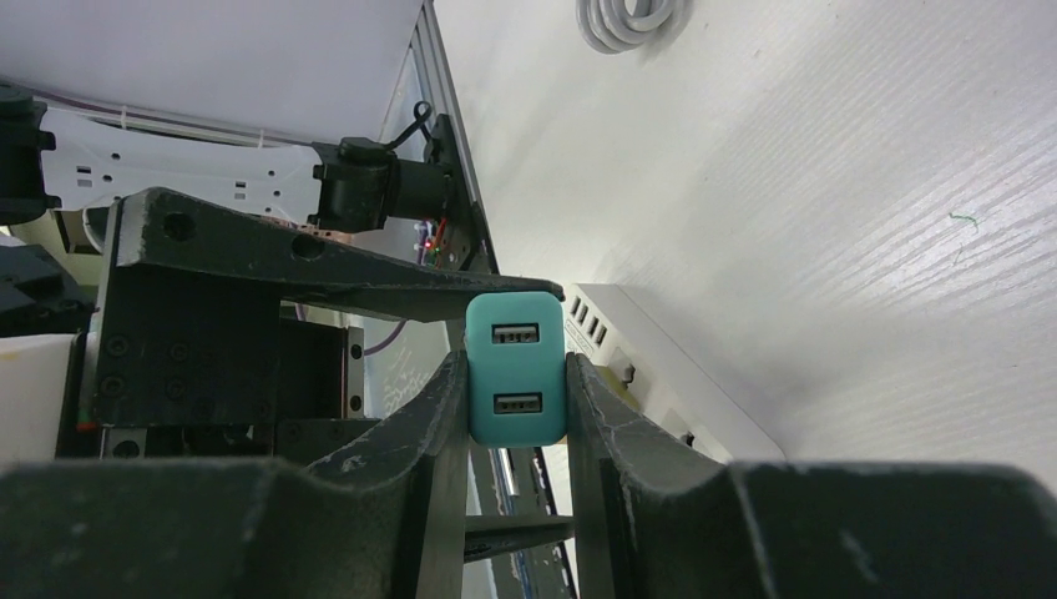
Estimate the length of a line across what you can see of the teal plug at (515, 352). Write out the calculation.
True size ≈ 3.9 cm
Endpoints: (513, 292), (519, 446)
Size in pixels = √((519 - 513)² + (446 - 292)²) = 154 px
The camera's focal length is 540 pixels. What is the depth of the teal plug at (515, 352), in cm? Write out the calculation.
Depth = focal length × true size / size in pixels = 540 × 3.9 / 154 = 13.7 cm
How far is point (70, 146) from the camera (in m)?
0.386
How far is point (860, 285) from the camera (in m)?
0.212
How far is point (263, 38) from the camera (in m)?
0.707
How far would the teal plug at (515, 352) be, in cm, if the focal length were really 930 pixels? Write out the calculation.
Depth = focal length × true size / size in pixels = 930 × 3.9 / 154 = 23.6 cm
